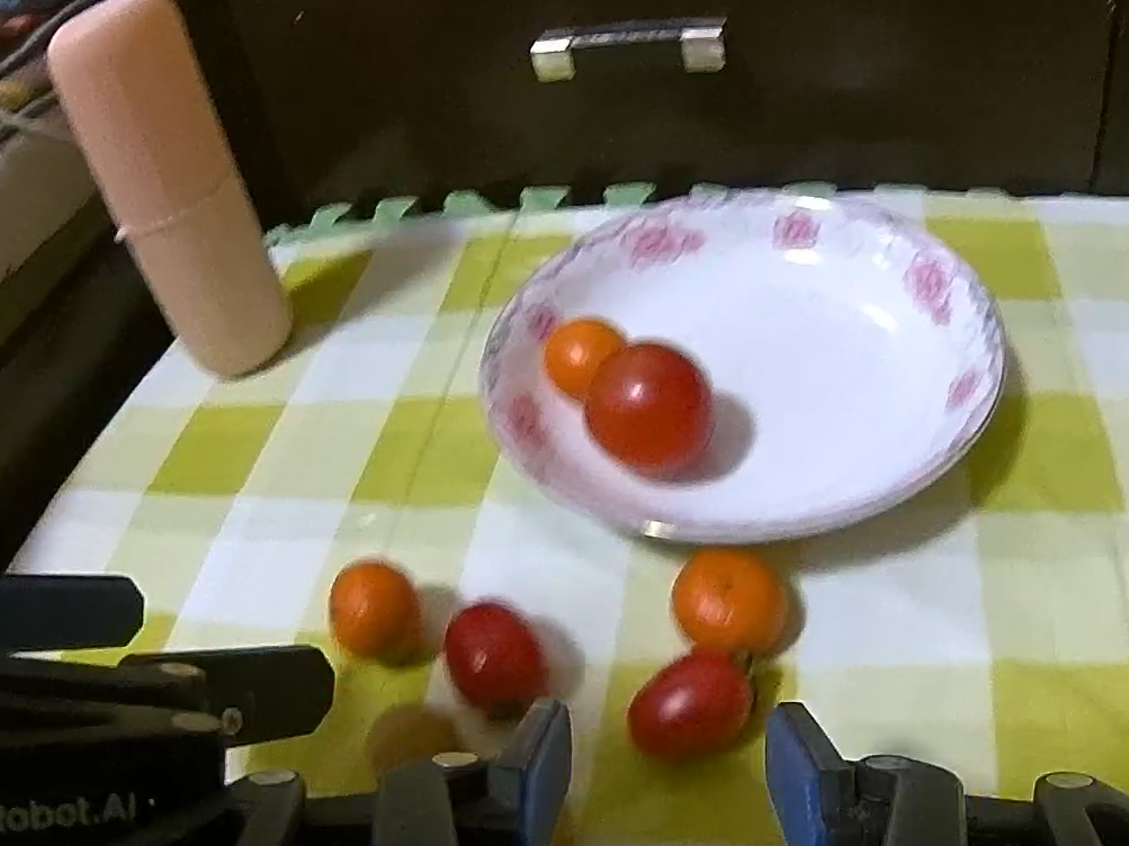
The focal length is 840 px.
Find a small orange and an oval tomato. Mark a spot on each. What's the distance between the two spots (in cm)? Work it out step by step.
Small orange: pixel (583, 353), depth ≈ 28.9 cm
Oval tomato: pixel (690, 705), depth ≈ 21.8 cm
Offset across the image ≈ 11.3 cm
Depth offset = 28.9 − 21.8 = 7.1 cm
Straight-line distance = √(offset across the image² + depth offset²) = √(11.3² + 7.1²) = 13.3 cm
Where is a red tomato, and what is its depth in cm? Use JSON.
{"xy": [650, 408], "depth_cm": 25.9}
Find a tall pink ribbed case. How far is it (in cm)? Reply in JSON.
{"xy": [167, 179], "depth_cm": 27.7}
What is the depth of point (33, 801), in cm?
6.9
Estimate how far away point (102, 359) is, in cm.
38.3
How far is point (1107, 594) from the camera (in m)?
0.238
